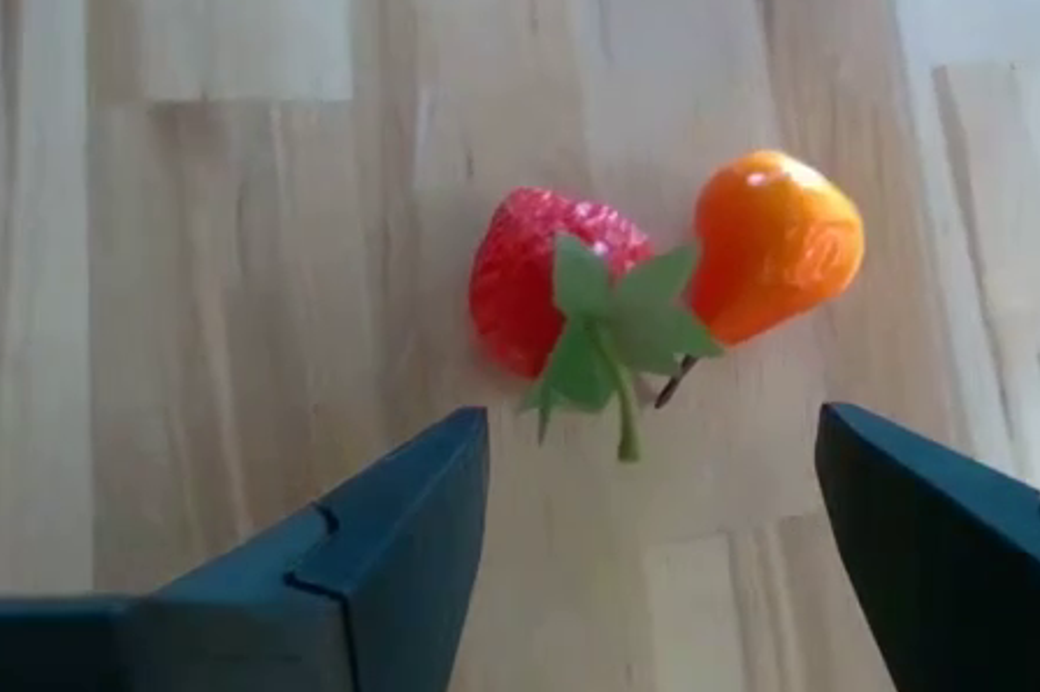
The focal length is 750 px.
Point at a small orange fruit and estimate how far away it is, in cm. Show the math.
Position in the image: (778, 242)
Endpoints: (727, 163), (803, 315)
Span in pixels = √((803 − 727)² + (315 − 163)²) = 170 px
True span ≈ 3.1 cm
Distance = focal length × true span / span in pixels = 750 × 3.1 / 170 = 13.7 cm
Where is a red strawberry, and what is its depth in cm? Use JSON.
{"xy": [546, 277], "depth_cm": 11.5}
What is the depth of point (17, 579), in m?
0.111
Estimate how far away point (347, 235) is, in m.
0.134
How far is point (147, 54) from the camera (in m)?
0.130
